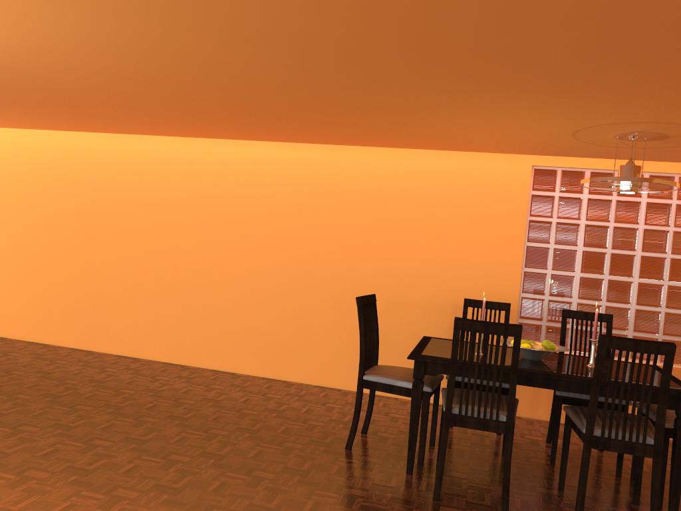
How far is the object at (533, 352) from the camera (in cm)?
298.3
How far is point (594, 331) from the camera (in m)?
2.894
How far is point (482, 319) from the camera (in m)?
2.941
